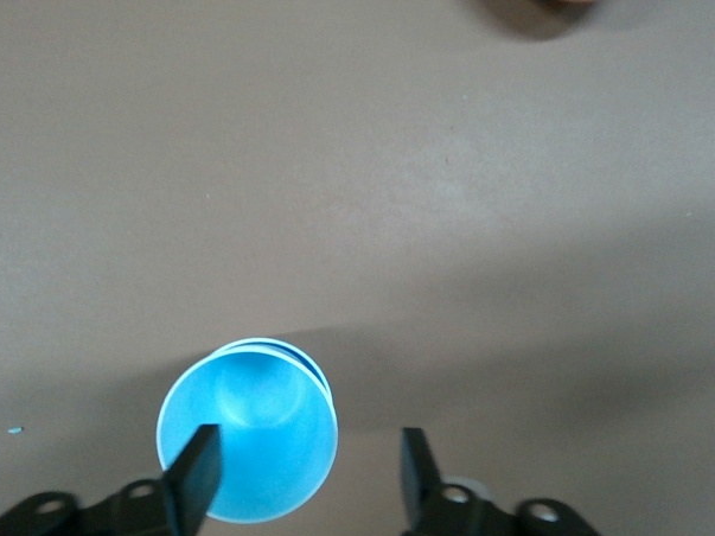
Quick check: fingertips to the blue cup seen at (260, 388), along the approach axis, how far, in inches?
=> 5.2 in
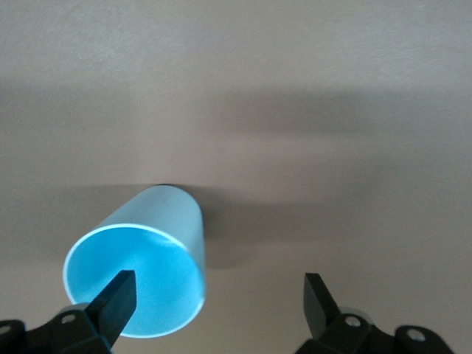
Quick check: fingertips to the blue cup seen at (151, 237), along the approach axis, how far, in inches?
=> 3.0 in
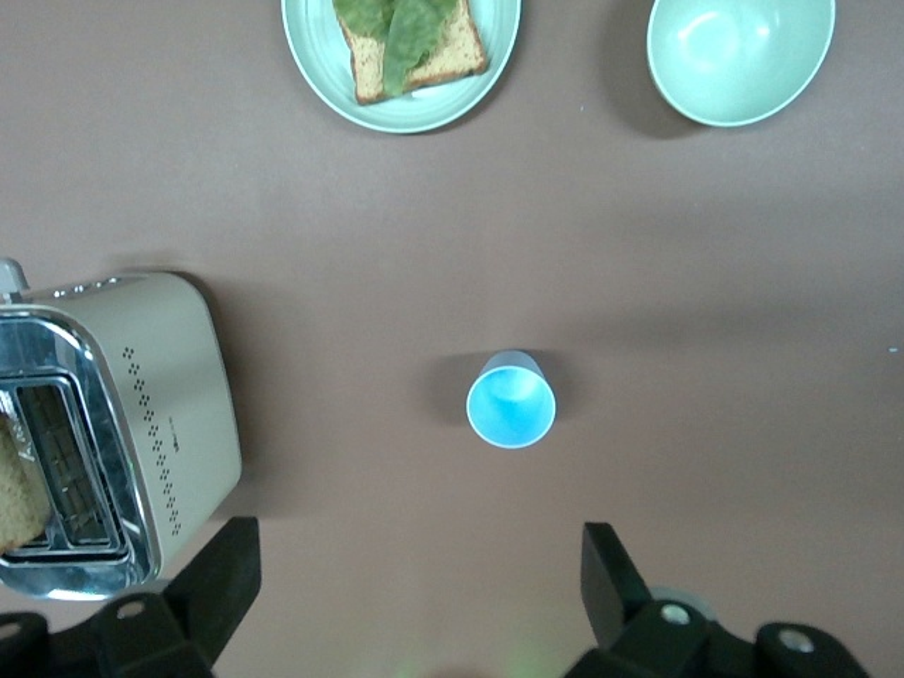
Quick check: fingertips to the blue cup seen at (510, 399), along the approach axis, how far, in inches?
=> 15.7 in
